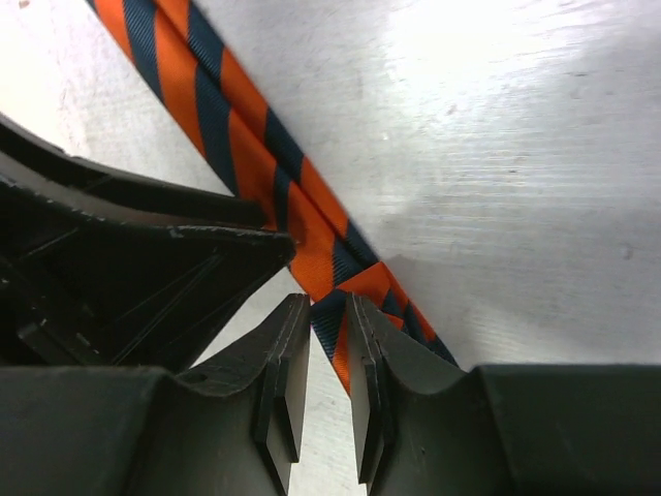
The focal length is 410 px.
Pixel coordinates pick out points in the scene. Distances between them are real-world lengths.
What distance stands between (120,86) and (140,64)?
0.029 m

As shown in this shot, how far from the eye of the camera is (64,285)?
0.379 feet

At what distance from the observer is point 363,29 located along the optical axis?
144 mm

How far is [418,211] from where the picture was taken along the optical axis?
15.6 cm

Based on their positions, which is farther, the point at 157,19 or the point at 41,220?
the point at 157,19

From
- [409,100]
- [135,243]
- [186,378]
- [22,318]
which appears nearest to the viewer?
[186,378]

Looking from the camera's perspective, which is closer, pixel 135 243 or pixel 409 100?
pixel 135 243

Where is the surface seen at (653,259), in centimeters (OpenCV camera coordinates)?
(9.9, 0.4, 12.3)

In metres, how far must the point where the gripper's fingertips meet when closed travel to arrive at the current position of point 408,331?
0.044

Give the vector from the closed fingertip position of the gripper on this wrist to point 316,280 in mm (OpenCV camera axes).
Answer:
(-2, -3, 36)

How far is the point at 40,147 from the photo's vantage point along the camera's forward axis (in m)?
0.131

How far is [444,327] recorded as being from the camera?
0.551 ft

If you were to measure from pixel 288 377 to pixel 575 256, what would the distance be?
10.4cm

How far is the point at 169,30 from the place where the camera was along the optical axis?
0.595 ft

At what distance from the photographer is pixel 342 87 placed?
0.156 meters

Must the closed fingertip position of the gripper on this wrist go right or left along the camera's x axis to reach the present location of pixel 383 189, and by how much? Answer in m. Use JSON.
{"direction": "right", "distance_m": 0.025}

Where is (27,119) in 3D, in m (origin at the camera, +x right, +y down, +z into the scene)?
(-0.210, -0.089, 0.281)

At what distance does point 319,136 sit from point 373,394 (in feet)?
0.383

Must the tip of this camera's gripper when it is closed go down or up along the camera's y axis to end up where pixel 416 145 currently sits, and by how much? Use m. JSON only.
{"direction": "up", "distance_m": 0.056}

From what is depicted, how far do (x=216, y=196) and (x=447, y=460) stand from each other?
15.3 cm

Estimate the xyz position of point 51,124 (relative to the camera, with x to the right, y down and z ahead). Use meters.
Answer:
(-0.185, -0.081, 0.268)

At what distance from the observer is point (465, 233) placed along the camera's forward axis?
150 millimetres

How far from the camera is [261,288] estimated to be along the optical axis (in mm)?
217

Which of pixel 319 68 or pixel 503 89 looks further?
pixel 319 68

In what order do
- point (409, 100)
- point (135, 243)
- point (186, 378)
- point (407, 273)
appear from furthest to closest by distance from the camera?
point (407, 273) → point (409, 100) → point (135, 243) → point (186, 378)

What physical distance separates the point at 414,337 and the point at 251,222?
0.088 meters
